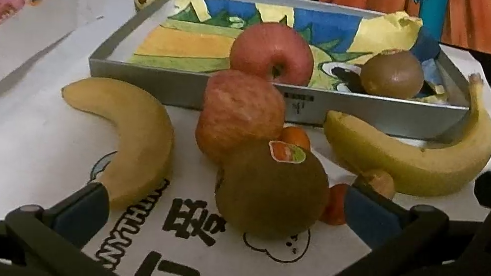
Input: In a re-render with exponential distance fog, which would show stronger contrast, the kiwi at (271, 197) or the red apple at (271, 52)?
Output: the kiwi
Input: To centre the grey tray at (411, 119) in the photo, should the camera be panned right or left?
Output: right
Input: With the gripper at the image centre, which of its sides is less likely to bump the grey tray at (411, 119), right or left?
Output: left
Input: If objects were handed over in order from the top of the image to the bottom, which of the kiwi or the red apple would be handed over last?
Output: the kiwi
